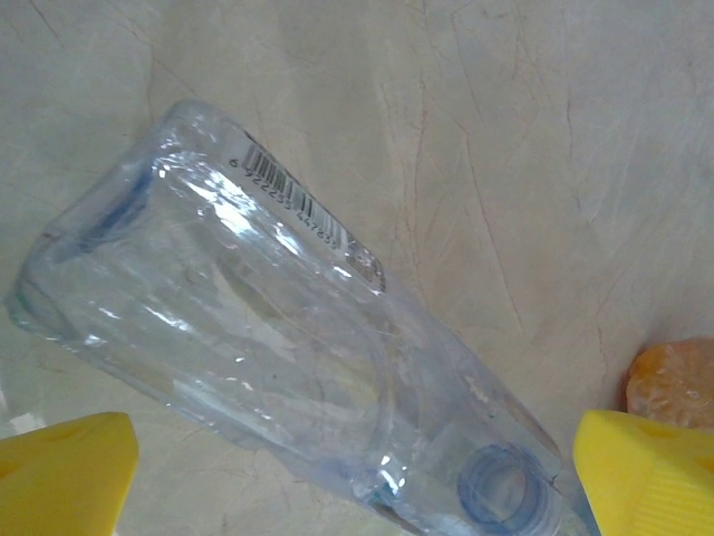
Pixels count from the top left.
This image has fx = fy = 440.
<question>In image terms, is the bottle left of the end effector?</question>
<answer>Yes</answer>
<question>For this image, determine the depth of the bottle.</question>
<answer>That's 107mm.</answer>
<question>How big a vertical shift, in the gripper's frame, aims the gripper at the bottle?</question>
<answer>Shift 23mm up to line up.</answer>
